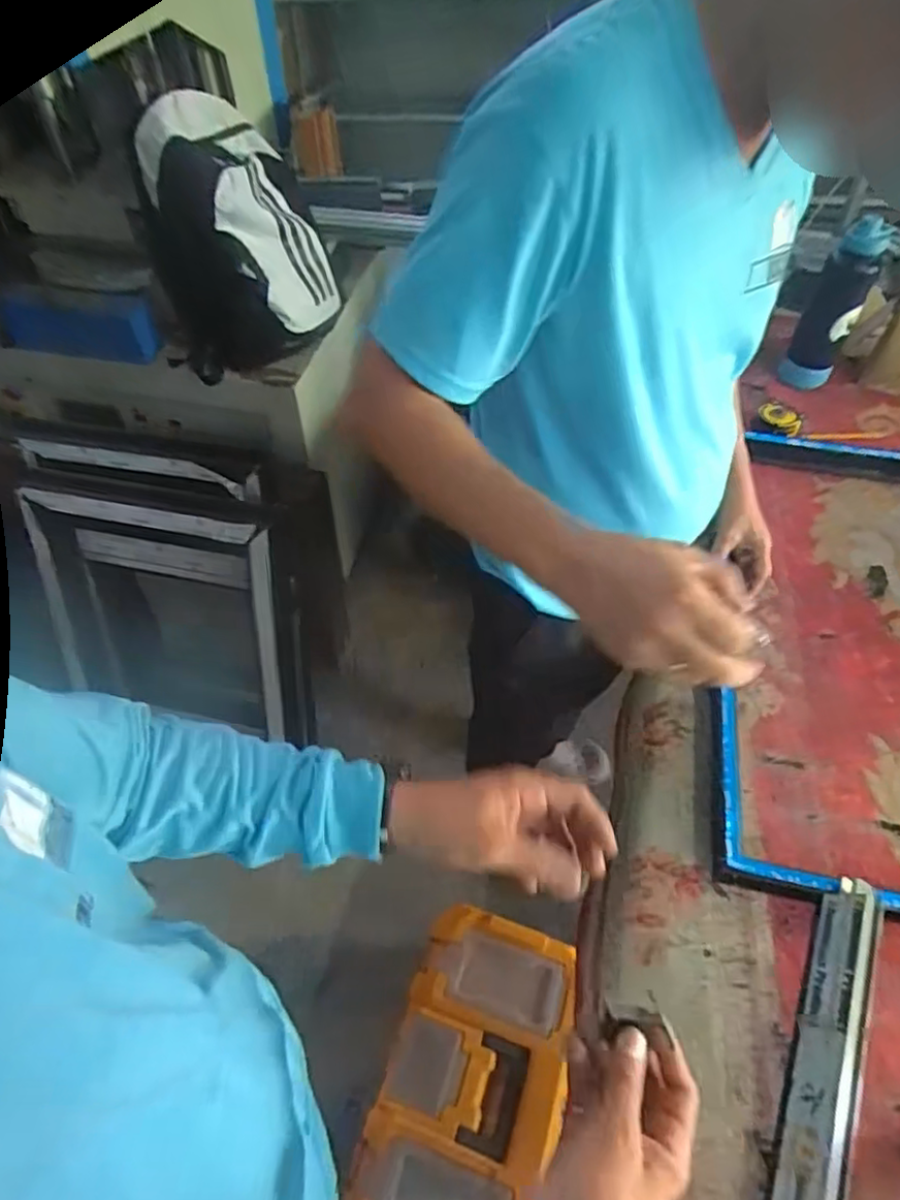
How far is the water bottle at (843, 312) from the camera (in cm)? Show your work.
Opposite edges: (879, 215), (793, 388)
Physical size ≈ 34.1 cm
Size in pixels = √((879 - 793)² + (388 - 215)²) = 193 px
Focal length ≈ 650 px
Distance = focal length × physical size / size in pixels = 650 × 34.1 / 193 = 114.8 cm
